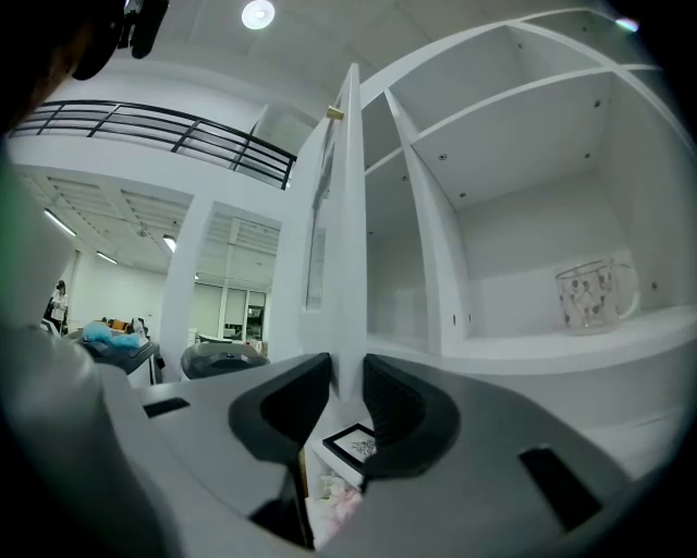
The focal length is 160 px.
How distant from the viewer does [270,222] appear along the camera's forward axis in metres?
1.79

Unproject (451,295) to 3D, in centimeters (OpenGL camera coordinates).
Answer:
(13.1, -2.7, -19.2)

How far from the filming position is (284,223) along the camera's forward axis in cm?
158.9

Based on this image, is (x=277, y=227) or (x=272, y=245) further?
(x=272, y=245)

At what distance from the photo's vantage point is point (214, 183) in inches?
50.87

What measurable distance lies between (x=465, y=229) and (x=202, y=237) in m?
1.88

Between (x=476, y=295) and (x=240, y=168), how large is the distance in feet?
8.68

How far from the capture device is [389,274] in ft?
1.62

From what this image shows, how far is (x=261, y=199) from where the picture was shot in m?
1.64

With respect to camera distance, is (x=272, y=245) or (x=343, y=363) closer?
(x=343, y=363)

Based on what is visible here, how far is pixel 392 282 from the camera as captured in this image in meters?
0.48

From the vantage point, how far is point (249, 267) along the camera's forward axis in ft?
10.94

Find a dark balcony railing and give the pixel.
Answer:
(163, 129)

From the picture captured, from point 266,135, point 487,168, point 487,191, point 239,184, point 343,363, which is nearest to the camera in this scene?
point 343,363

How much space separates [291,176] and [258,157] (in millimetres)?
550

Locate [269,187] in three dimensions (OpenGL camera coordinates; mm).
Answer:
(-945, 1036, -1713)

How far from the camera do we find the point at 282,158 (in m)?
2.11

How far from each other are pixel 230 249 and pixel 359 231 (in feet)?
10.87
